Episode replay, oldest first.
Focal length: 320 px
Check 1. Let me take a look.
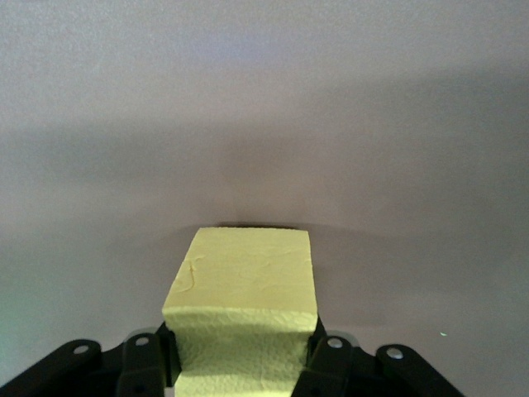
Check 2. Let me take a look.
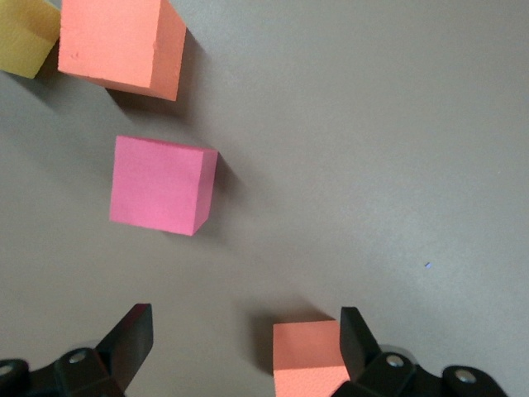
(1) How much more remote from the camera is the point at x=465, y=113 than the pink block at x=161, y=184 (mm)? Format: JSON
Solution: {"answer_mm": 46}
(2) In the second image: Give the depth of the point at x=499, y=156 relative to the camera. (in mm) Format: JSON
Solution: {"answer_mm": 267}
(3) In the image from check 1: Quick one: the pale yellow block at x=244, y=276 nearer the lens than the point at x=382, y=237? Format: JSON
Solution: {"answer": true}
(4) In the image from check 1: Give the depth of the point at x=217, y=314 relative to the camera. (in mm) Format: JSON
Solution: {"answer_mm": 114}
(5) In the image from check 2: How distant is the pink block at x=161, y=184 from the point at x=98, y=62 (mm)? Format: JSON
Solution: {"answer_mm": 87}
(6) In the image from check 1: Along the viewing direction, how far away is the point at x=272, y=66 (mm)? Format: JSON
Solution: {"answer_mm": 144}
